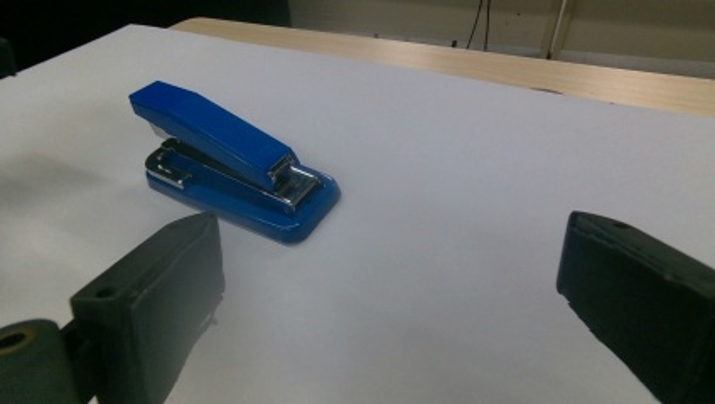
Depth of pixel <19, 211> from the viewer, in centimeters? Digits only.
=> 24.2
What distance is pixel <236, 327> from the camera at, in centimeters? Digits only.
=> 16.5
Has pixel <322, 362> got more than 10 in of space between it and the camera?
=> No.
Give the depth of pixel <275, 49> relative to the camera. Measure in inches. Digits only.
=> 15.3
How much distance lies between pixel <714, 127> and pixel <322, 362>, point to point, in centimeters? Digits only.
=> 27.3
